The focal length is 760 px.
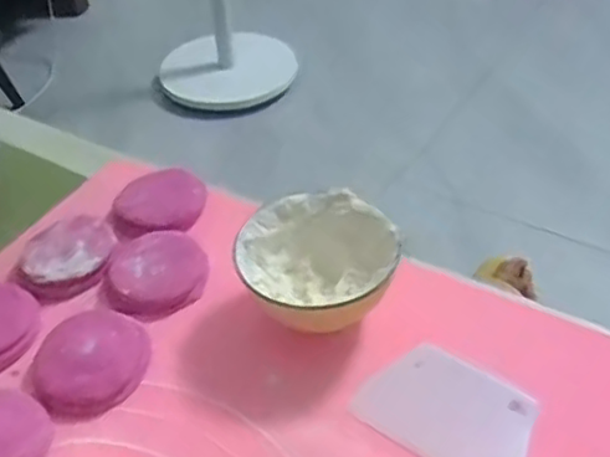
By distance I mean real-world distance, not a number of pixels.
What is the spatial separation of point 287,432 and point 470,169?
4.275 ft

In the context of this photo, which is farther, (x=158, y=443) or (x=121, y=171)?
(x=121, y=171)

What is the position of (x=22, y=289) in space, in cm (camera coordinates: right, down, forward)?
(-21.8, 4.8, 59.4)

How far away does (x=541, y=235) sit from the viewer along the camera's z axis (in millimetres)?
1306

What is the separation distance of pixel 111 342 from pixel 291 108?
1106 mm

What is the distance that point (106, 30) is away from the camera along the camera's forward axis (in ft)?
5.922

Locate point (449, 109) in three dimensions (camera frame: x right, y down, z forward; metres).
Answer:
(0.322, -0.265, 1.695)

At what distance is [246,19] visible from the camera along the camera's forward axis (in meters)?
1.665

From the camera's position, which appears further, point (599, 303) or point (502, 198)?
point (502, 198)

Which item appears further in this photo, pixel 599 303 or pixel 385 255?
pixel 599 303

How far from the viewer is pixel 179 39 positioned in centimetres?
182.2

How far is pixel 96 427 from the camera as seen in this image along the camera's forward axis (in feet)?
1.654

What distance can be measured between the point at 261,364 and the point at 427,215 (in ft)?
2.949

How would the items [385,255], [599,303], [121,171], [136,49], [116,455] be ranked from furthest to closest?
[136,49], [599,303], [121,171], [385,255], [116,455]

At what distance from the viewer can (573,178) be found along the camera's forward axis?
1.623 metres

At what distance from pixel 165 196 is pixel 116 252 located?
65 mm

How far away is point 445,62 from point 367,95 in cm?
28.8

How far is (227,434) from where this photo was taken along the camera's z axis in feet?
1.649

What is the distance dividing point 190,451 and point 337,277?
165mm

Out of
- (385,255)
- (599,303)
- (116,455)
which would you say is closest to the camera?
(116,455)

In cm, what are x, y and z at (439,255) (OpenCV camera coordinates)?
(24.8, 4.9, 140.6)

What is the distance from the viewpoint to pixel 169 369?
21.11 inches

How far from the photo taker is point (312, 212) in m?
0.573
